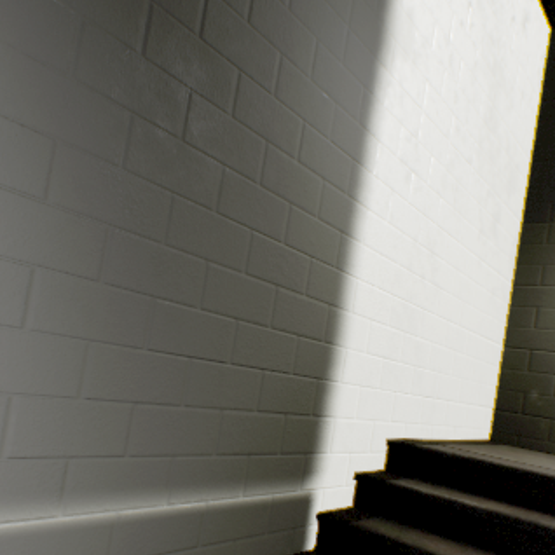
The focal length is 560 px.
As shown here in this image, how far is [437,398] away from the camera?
3568 mm

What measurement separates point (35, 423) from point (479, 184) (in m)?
3.36

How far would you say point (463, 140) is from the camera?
145 inches

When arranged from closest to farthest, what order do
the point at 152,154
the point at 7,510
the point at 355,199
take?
the point at 7,510 → the point at 152,154 → the point at 355,199

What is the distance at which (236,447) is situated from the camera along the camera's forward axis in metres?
2.04

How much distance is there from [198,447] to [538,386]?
3347mm

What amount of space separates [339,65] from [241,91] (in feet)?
2.20

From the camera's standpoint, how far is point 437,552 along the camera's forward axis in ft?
7.12

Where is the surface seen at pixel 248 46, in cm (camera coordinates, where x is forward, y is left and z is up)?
(206, 11, 78)

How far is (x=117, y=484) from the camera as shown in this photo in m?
1.60

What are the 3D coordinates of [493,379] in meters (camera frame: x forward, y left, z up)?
(4.44, -1.66, -0.83)

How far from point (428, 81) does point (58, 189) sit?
93.8 inches

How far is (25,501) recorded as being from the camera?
136cm

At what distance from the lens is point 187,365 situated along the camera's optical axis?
6.01 ft

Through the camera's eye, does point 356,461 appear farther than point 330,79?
Yes

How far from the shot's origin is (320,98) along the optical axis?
242 cm

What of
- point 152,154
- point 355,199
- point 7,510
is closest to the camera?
point 7,510

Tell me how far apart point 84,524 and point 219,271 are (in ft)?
3.04

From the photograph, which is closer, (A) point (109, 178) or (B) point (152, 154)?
(A) point (109, 178)

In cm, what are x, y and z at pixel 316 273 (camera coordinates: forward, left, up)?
(243, -16, 0)

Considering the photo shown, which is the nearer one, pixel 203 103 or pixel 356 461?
pixel 203 103

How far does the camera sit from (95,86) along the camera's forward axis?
5.09ft

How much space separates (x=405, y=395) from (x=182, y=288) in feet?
6.06
